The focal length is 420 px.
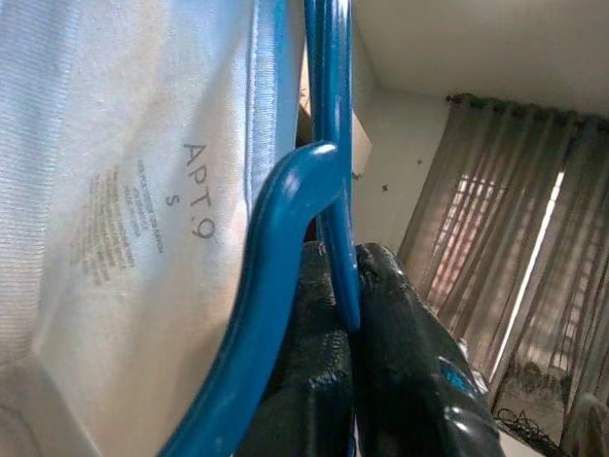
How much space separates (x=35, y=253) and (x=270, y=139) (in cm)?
10.4

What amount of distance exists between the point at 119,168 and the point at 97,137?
0.015 metres

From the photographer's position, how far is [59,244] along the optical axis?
15.1cm

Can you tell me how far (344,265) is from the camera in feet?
0.224

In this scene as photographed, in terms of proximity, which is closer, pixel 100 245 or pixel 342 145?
pixel 342 145

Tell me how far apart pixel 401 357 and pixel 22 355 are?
0.153 m

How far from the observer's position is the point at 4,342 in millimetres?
152

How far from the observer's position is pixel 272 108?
10.7 cm

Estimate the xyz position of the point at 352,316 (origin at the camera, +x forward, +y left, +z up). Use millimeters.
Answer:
(69, -8, -14)

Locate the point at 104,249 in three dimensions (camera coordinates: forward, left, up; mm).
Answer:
(144, 69, -7)

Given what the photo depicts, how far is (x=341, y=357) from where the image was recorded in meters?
0.063

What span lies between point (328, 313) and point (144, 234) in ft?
0.289

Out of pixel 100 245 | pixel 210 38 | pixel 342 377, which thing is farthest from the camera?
pixel 100 245

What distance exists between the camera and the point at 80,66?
14.3cm

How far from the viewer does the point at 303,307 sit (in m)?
0.069

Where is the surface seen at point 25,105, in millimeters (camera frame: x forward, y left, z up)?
(141, 95, 42)

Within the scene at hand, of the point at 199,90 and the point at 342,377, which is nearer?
the point at 342,377

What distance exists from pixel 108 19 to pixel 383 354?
0.141 m

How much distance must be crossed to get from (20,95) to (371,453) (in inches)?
5.98

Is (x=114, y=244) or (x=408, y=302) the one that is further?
(x=114, y=244)

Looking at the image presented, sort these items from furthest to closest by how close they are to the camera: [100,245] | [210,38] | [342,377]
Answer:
[100,245]
[210,38]
[342,377]

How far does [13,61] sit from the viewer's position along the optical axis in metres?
0.136

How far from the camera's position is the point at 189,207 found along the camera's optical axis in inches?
4.93
